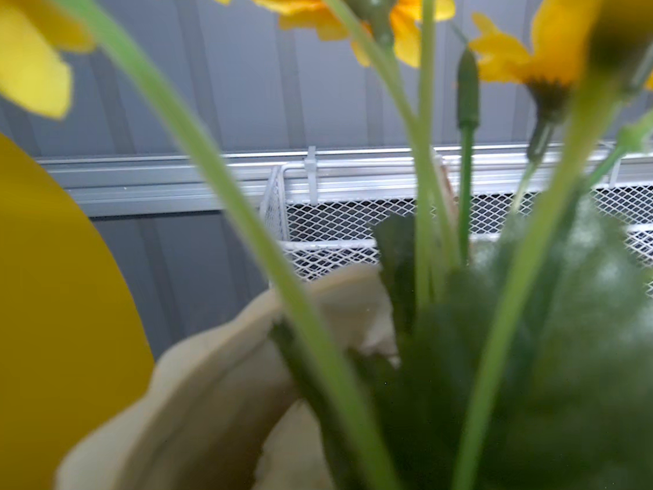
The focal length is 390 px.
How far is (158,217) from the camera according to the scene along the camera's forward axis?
313 mm

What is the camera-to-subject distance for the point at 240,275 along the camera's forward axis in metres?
0.33

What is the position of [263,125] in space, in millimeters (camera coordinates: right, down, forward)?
(-42, -80, 297)

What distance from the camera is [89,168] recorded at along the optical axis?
318 mm

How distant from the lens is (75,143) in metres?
0.33

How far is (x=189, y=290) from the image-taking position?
335 millimetres

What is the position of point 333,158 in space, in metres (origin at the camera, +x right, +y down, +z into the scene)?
(0.007, -0.057, 0.282)

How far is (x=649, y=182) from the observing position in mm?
264

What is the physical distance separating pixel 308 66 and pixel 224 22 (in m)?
0.06

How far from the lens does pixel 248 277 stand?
0.33 m

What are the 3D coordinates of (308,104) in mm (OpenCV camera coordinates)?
(-10, -94, 288)

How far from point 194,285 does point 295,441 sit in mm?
279

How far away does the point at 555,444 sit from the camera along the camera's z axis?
47 millimetres

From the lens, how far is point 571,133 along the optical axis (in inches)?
1.64
